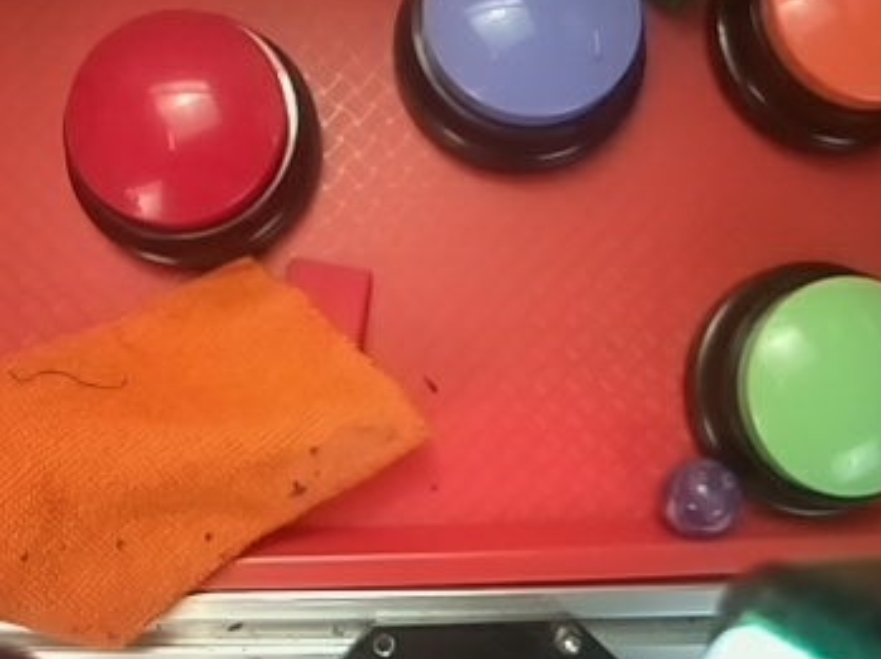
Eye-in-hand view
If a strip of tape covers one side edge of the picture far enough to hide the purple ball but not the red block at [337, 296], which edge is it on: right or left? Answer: right
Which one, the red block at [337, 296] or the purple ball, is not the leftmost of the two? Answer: the purple ball
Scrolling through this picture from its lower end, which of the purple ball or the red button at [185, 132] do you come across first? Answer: the purple ball
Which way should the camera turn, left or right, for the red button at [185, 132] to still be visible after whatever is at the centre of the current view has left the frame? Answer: left
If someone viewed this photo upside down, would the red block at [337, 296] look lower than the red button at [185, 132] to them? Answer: no
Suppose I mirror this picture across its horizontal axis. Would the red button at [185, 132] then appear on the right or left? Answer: left
